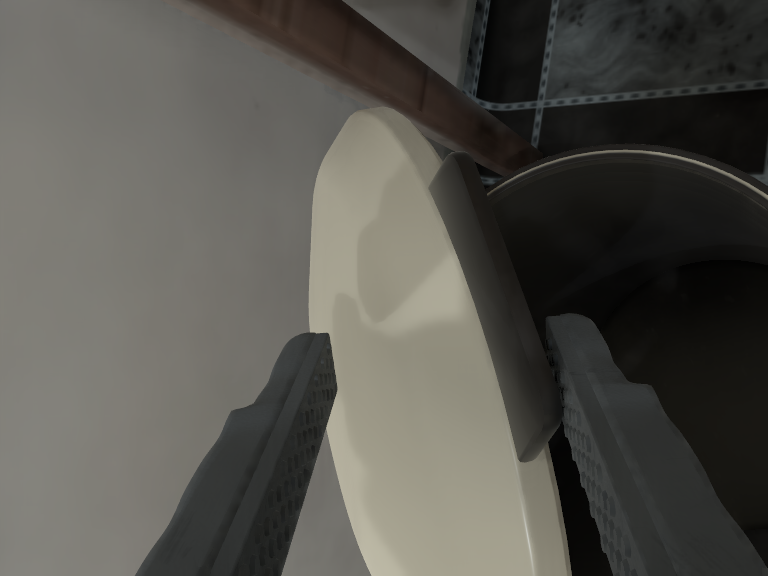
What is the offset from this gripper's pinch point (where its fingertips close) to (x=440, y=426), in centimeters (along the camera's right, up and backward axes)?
(0.1, -1.8, 0.0)

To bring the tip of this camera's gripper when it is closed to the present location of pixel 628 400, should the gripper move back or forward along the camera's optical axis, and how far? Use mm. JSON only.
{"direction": "back", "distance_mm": 49}

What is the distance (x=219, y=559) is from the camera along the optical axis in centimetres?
9.2

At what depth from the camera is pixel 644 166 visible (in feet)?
1.127

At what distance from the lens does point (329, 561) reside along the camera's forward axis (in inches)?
25.68

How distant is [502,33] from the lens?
79.2cm

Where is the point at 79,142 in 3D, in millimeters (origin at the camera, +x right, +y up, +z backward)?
(-196, 94, -422)

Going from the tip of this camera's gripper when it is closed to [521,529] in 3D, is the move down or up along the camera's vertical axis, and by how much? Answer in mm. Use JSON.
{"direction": "down", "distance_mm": 41}

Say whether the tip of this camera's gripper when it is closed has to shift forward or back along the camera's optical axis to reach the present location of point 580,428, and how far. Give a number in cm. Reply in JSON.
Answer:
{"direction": "back", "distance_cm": 4.4}

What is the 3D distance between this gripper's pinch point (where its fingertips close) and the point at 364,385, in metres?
0.043

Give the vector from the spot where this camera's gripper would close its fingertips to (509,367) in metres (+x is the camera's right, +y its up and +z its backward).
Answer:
(0.015, -0.001, 0.019)

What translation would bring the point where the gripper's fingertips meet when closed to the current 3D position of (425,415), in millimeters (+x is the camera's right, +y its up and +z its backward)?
(-3, -16, -3)

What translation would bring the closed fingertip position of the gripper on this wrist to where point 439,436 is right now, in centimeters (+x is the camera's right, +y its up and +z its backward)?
(0.0, -2.1, 0.0)

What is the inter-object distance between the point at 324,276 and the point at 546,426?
0.120 metres

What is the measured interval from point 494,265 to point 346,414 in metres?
0.096

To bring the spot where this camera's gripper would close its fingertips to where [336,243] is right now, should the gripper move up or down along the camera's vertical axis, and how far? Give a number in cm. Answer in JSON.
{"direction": "up", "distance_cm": 3.2}

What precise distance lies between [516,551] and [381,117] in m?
0.138

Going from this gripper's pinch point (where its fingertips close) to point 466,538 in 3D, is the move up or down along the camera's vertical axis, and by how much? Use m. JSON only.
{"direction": "down", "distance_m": 0.047}

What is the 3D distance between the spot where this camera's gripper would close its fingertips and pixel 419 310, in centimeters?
1.3

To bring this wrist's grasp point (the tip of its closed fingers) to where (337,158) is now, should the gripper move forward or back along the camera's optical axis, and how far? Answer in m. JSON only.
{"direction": "forward", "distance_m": 0.067}
